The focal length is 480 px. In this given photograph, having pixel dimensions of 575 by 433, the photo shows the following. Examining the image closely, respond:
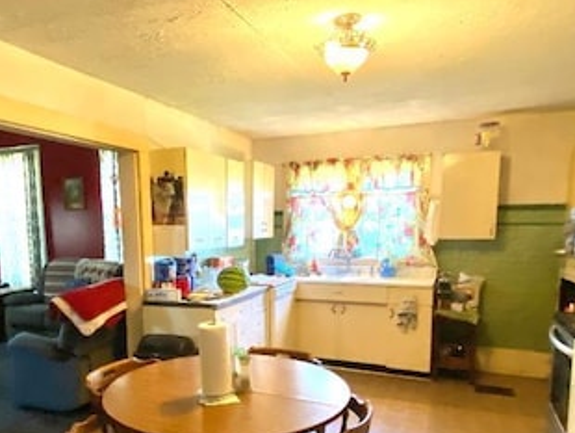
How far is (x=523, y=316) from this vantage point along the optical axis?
181 inches

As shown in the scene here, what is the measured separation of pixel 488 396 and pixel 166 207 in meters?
2.97

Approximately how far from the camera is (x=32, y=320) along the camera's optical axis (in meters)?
4.56

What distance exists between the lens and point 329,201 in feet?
16.9

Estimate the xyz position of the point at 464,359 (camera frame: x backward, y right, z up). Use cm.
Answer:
(-436, 151, -128)

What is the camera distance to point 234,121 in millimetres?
4553

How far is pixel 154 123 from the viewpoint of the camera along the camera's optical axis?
372 centimetres

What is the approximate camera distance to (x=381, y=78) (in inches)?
134

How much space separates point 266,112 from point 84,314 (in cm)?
221

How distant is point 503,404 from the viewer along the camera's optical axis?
3817mm

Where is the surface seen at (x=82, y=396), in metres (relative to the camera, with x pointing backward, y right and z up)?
(-3.24, -1.52, -1.33)

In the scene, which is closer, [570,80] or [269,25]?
[269,25]

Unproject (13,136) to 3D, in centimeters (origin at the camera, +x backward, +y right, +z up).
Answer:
(-598, -355, 101)

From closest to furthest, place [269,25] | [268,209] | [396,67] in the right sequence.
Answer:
[269,25]
[396,67]
[268,209]

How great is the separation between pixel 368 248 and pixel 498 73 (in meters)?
2.11

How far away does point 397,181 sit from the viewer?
16.2ft

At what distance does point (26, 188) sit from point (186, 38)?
446 cm

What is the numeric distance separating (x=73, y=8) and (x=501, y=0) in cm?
179

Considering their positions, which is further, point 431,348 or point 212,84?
point 431,348

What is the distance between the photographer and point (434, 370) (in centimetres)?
444

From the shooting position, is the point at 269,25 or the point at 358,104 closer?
the point at 269,25

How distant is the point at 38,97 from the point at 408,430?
10.2ft

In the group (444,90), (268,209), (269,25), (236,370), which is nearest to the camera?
(236,370)
